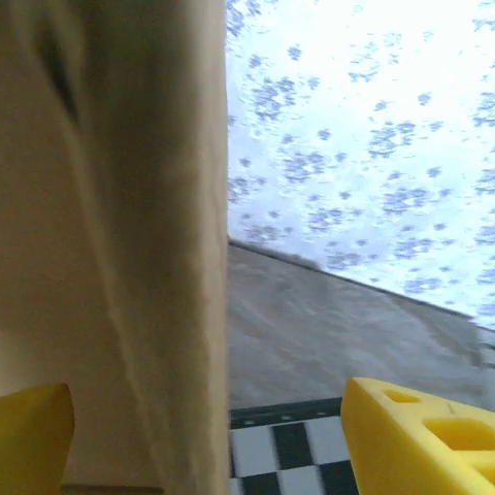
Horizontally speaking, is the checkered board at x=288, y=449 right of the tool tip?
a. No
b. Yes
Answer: b.
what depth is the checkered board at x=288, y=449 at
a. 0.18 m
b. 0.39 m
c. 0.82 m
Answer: b.
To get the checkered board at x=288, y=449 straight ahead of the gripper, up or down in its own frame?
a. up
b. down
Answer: b.
